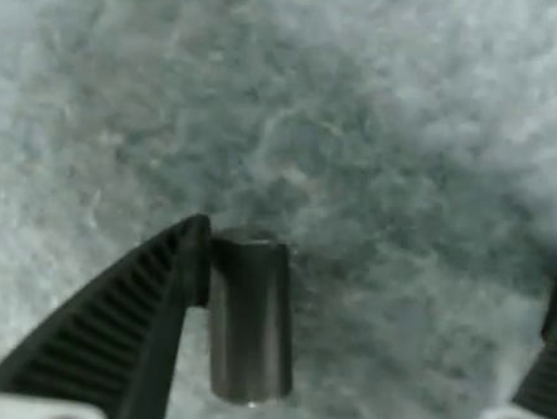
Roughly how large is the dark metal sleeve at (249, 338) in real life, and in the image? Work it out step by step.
Physical span ≈ 3.5 cm
Endpoints: (246, 236), (252, 403)
Span in the image = sqrt((252 - 246)^2 + (403 - 236)^2) = 167 px
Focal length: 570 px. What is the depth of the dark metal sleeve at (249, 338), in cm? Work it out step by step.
Depth = focal length * physical span / span in the image = 570 * 3.5 / 167 = 11.9 cm
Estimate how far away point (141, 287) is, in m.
0.10
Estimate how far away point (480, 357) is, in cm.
11.8
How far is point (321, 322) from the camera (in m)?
0.13
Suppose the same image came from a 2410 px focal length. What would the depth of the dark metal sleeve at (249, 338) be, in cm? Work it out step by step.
Depth = focal length * physical span / span in the image = 2410 * 3.5 / 167 = 50.5 cm
